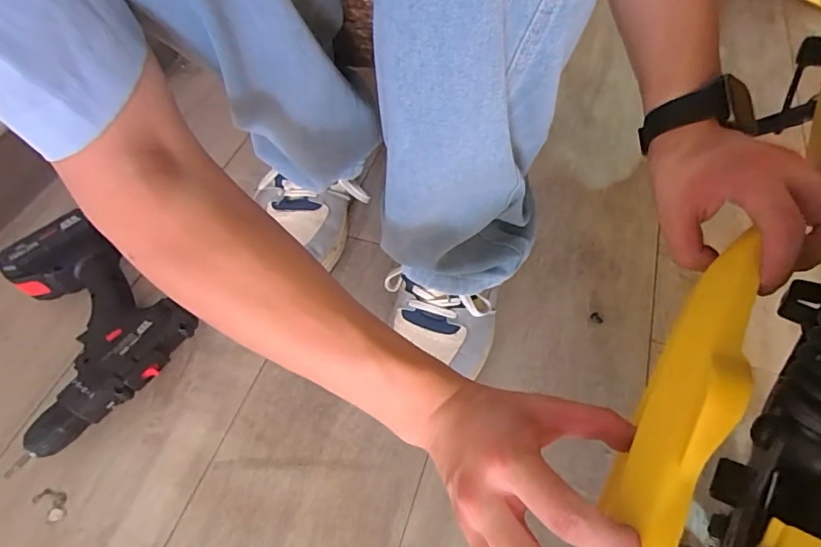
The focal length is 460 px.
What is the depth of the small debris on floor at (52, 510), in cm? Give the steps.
Edges: (43, 490), (64, 517)
Real size ≈ 3.2 cm
Size in pixels = √((64 - 43)² + (517 - 490)²) = 34 px
Depth = focal length × real size / size in pixels = 460 × 3.2 / 34 = 43.3 cm
